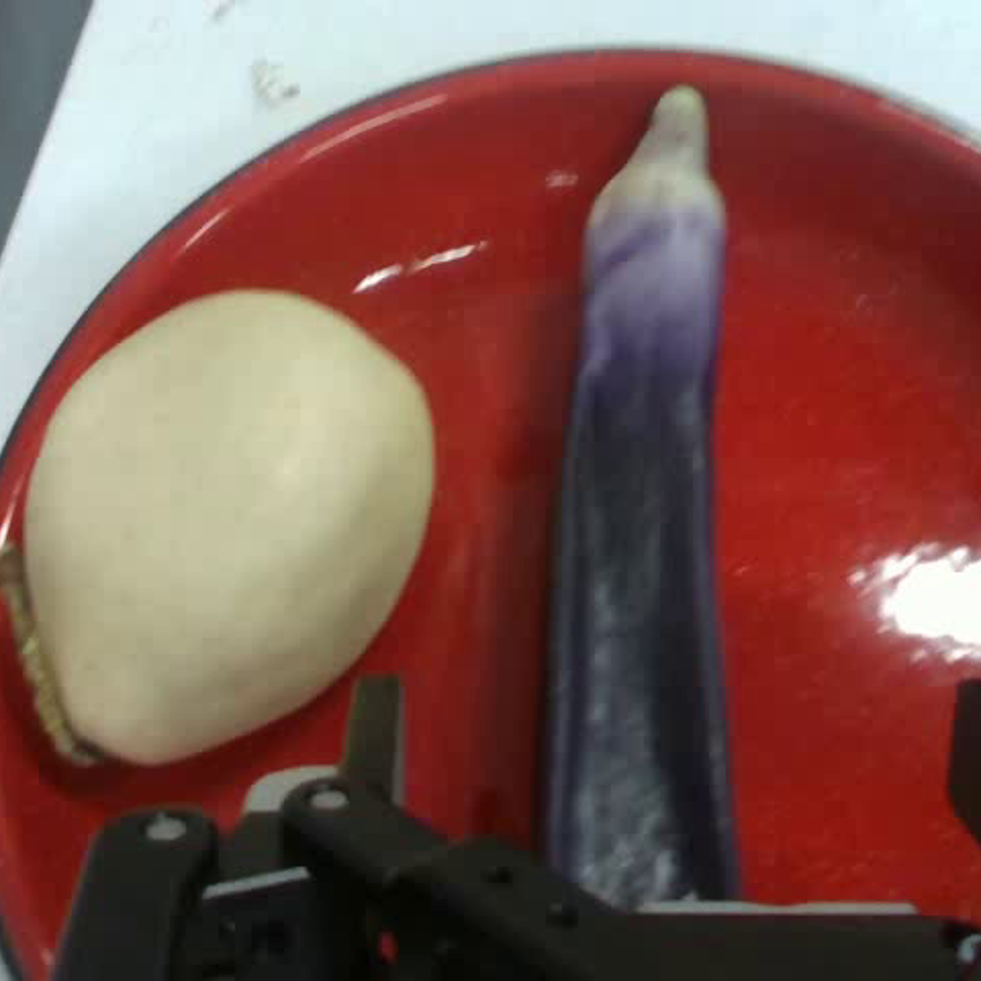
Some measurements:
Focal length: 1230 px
Give me the signed offset of the potato from the camera along each of the axes x right, y up, z backward, in centimetres. -4.1, -0.5, -20.8
The camera defines the axes x right, y up, z backward. What's the position of the eggplant relative to it in centimetres? 3.2, -0.4, -22.6
